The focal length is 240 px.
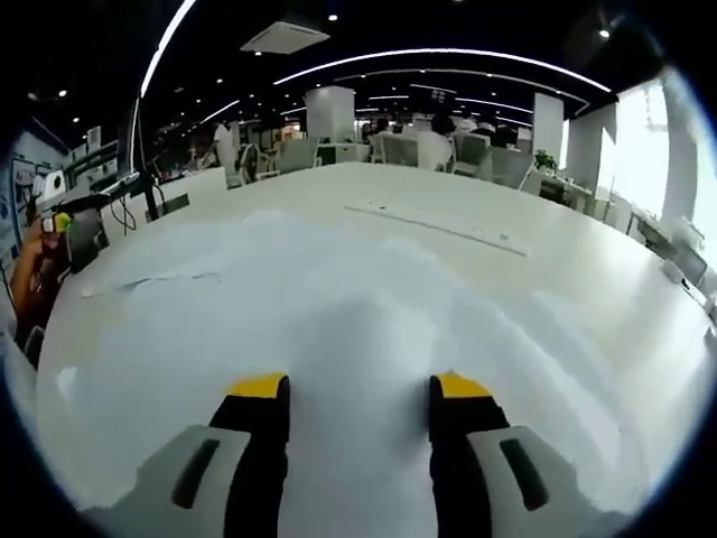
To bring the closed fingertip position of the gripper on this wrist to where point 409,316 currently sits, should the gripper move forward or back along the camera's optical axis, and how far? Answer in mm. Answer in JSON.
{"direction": "forward", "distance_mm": 37}

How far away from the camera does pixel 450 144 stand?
6.440ft

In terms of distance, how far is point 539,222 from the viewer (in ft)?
1.201

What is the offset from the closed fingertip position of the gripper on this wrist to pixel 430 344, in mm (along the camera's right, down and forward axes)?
(35, -9, 15)

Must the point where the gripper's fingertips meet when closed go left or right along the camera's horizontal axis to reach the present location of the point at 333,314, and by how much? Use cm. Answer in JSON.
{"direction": "left", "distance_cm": 3.0}

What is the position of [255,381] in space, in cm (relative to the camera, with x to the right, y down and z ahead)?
(-4.8, 5.1, 9.5)

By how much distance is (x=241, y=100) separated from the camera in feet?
14.457

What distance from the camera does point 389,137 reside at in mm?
2023

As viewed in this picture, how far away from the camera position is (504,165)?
813 millimetres

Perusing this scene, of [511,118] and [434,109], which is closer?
[434,109]

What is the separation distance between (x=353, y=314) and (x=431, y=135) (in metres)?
2.310

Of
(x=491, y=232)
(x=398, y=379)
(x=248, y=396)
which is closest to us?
(x=248, y=396)

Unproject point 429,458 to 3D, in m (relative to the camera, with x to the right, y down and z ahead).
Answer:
(0.033, 0.086, 0.080)

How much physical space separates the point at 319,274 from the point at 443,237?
16.7 centimetres

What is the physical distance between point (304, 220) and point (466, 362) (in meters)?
0.289

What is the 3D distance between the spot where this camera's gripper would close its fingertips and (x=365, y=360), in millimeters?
10

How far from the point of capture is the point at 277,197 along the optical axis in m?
0.472

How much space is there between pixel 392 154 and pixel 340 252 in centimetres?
222.4

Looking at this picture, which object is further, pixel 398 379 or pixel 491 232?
pixel 491 232

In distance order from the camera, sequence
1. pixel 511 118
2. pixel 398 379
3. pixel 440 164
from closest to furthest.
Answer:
pixel 398 379 < pixel 440 164 < pixel 511 118

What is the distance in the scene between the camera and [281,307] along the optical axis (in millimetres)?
174

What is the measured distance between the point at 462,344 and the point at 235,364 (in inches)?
5.77

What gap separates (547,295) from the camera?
178mm

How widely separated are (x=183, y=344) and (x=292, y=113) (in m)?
7.020

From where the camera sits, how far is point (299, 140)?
2194 millimetres

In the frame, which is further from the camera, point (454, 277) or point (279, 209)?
point (279, 209)

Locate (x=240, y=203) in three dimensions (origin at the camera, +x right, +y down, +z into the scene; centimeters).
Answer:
(-25.9, -15.1, 45.4)
